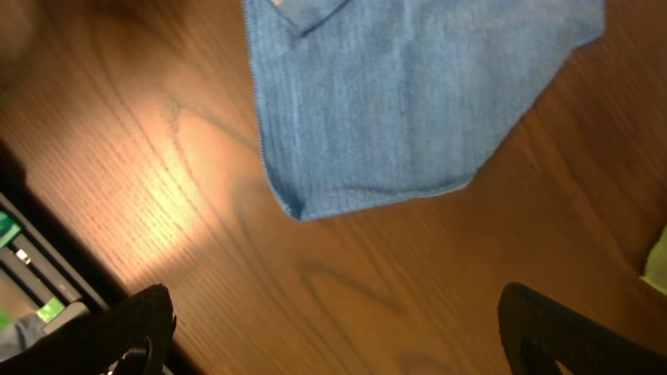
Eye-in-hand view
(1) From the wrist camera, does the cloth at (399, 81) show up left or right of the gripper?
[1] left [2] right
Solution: 2
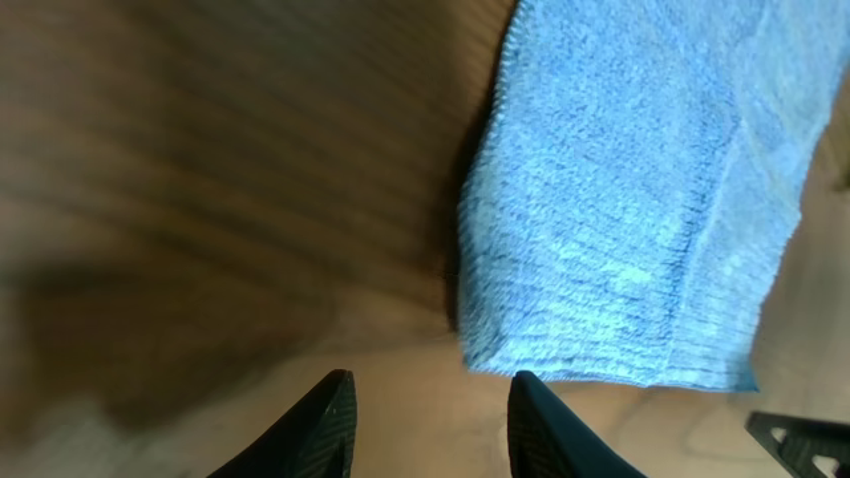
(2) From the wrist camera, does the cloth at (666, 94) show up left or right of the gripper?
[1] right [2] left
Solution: 1
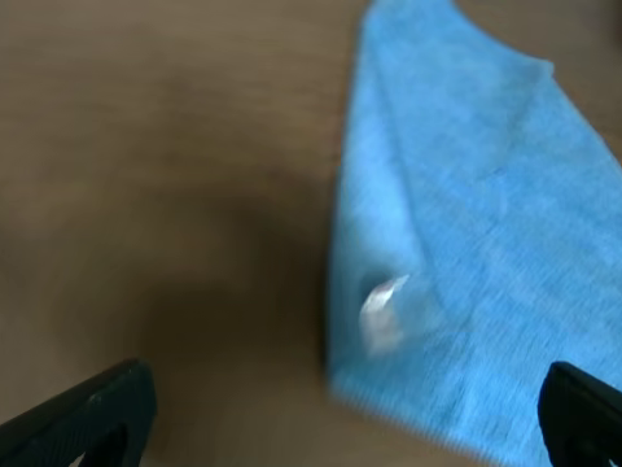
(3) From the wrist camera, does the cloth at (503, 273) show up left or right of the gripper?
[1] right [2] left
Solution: 1
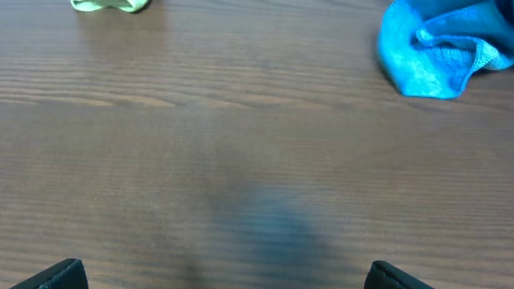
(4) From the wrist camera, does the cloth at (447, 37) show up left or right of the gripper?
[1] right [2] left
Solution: 1
